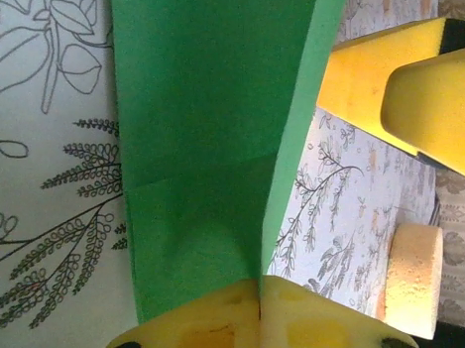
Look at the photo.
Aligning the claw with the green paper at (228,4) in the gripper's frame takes 0.7 cm left and 6.5 cm up.
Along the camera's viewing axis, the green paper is 7.7 cm out.
